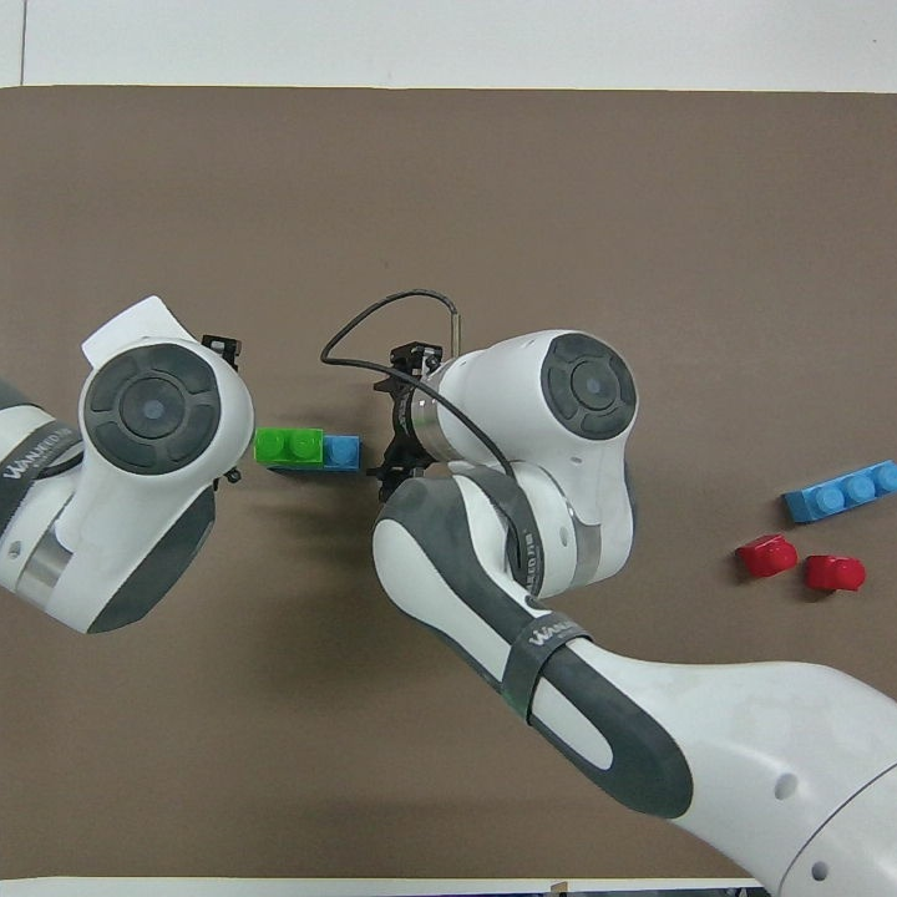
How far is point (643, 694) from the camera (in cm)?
42.4
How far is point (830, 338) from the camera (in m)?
0.875
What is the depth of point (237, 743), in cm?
82.3
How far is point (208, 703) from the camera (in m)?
0.834
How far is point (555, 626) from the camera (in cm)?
46.3
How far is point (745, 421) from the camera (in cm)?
86.0
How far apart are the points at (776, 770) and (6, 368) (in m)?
0.766
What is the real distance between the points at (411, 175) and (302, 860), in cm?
69.1
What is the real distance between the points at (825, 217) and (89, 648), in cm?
86.7
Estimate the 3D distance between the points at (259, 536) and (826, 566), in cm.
54.7
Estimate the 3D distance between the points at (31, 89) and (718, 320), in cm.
75.7
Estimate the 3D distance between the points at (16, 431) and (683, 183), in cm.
71.8
